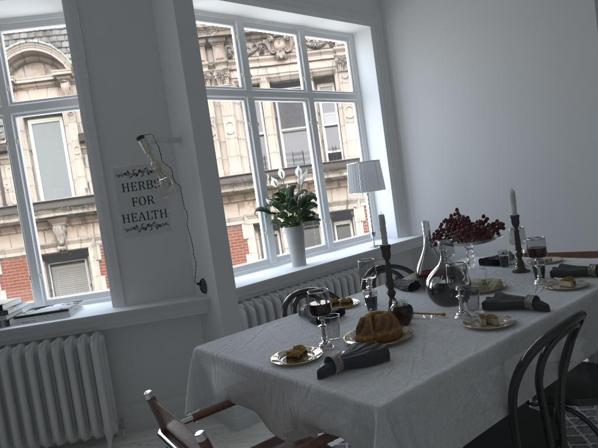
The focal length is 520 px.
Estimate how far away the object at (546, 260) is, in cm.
286.8
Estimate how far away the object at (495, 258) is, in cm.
304.4
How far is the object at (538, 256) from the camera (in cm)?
238.7
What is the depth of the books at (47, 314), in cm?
340.1
